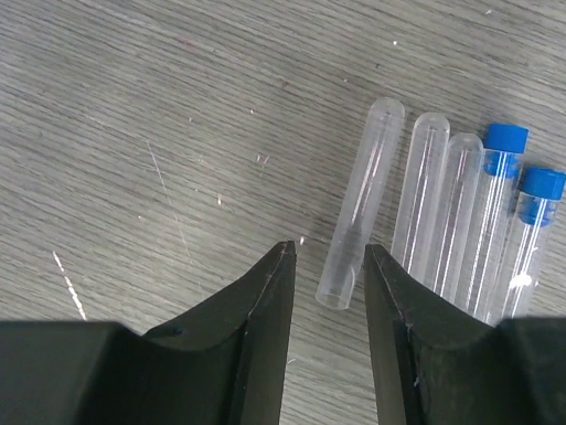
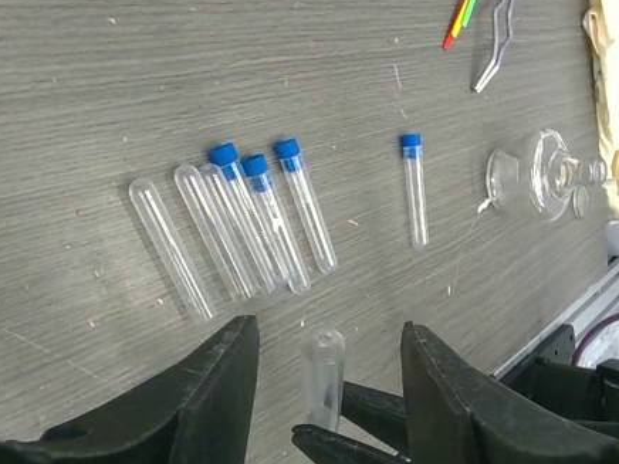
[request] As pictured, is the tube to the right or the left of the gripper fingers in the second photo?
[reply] left
